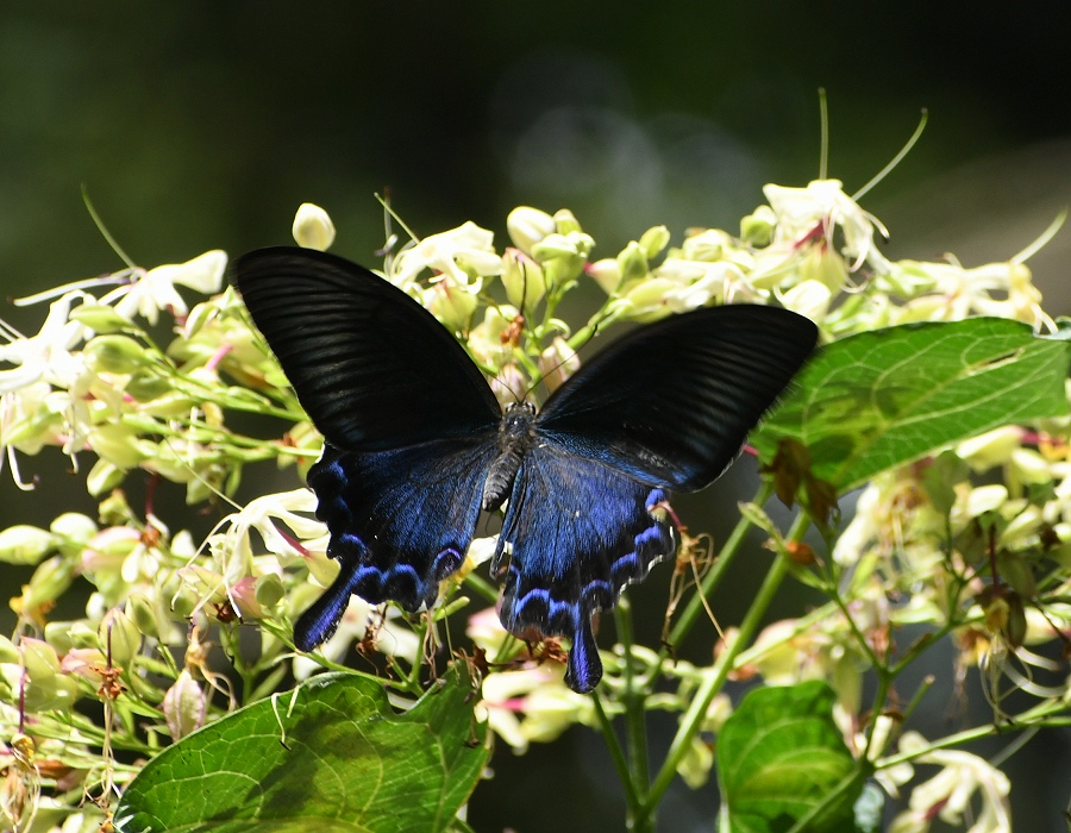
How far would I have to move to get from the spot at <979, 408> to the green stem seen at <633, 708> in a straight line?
79 millimetres
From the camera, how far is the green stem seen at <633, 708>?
342 millimetres
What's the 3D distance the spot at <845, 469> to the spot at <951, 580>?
29 millimetres
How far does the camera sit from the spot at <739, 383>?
311 millimetres
